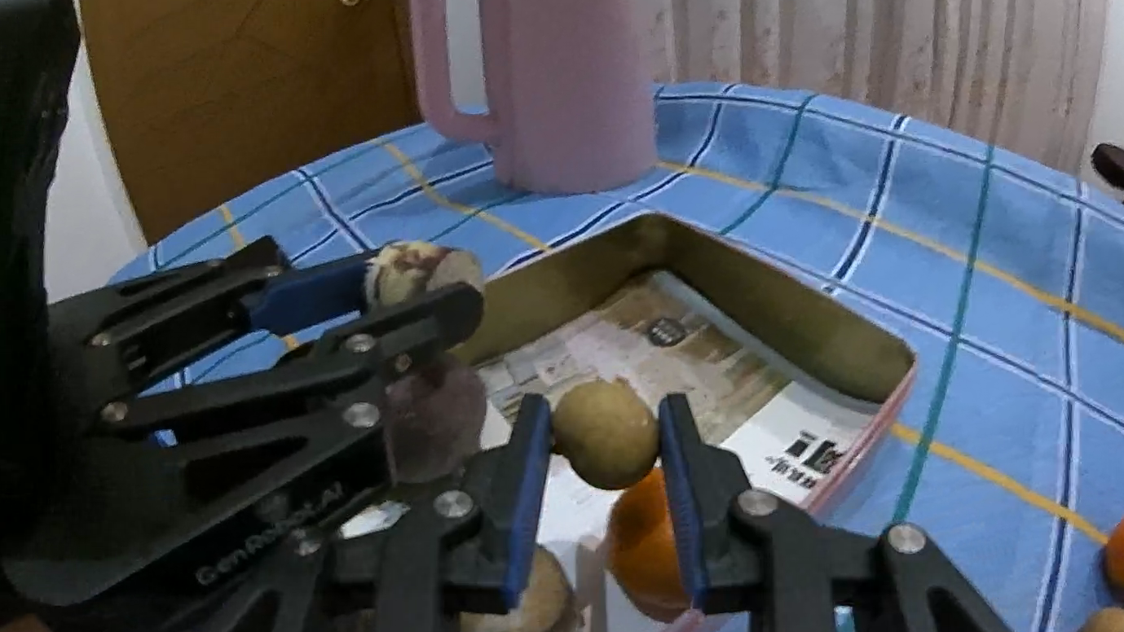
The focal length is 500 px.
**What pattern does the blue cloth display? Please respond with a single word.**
Plaid

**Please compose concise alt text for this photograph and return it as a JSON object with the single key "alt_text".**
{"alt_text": "A black gripper holds a small round tan item above an open rectangular tray, with a pink pitcher in the background."}

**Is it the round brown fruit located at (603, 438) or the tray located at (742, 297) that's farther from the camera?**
The tray

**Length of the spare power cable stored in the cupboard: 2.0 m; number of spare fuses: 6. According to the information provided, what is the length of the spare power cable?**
The spare power cable is 2.0 m long.

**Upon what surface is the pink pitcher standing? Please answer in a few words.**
A cloth-covered table

